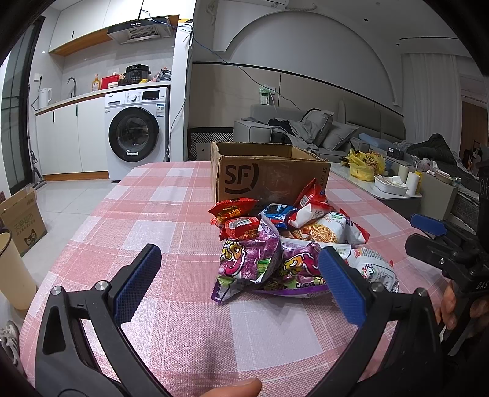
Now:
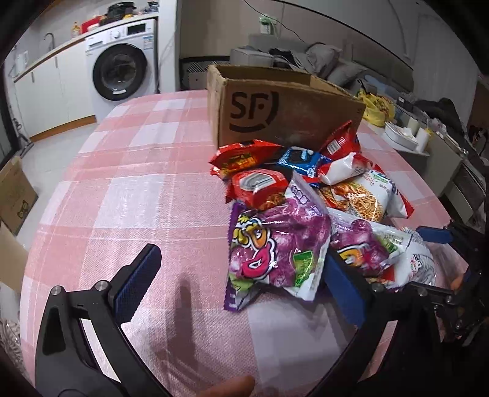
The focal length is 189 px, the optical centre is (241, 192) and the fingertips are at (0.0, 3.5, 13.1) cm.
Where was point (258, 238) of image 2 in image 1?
[237, 252]
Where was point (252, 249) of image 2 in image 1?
[233, 260]
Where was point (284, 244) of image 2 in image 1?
[252, 253]
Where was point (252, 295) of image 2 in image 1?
[233, 292]
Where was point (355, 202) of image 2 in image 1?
[316, 236]
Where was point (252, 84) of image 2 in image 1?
[239, 159]
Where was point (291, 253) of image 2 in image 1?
[255, 259]
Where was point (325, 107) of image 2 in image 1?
[294, 171]
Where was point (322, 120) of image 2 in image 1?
[294, 181]
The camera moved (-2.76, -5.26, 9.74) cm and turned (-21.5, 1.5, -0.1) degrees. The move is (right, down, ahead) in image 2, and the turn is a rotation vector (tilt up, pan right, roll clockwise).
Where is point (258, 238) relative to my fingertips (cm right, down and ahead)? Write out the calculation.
In image 1: (237, 252)
Lens distortion: small
Without the rotation = (237, 252) rotated by (21.5, -1.5, 0.1) degrees = (232, 179)
Disparity in y = 179 - 238 = -59 px
Pixels from centre = 179 - 192 = -13 px
Depth = (focal length * move down - pixels from centre * move ahead) / disparity = (189 * (-5.26) - (-13) * 9.74) / (-59) = (-994.14 - (-126.62)) / (-59) = -867.52 / (-59) = 14.7 cm
Right of the camera = (x - centre x) * depth / focal length = (258 - 241) * 14.7 / 189 = 1.3 cm
Down from the camera = (y - centre y) * depth / focal length = (238 - 192) * 14.7 / 189 = 3.6 cm
Offset = (right, down, depth) - fingertips = (1.3, 3.6, 14.7) - (0.0, 3.5, 13.1) = (1.3, 0.1, 1.6) cm
Is that point where the fingertips would close? no
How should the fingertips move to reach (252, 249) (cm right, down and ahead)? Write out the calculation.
In image 1: (233, 260)
Lens distortion: small
Without the rotation = (233, 260) rotated by (21.5, -1.5, 0.1) degrees = (229, 186)
Disparity in y = 186 - 249 = -63 px
Pixels from centre = 186 - 192 = -6 px
Depth = (focal length * move down - pixels from centre * move ahead) / disparity = (189 * (-5.26) - (-6) * 9.74) / (-63) = (-994.14 - (-58.44)) / (-63) = -935.7 / (-63) = 14.9 cm
Right of the camera = (x - centre x) * depth / focal length = (252 - 241) * 14.9 / 189 = 0.9 cm
Down from the camera = (y - centre y) * depth / focal length = (249 - 192) * 14.9 / 189 = 4.5 cm
Offset = (right, down, depth) - fingertips = (0.9, 4.5, 14.9) - (0.0, 3.5, 13.1) = (0.9, 1.0, 1.8) cm
Is that point where the fingertips would close? maybe
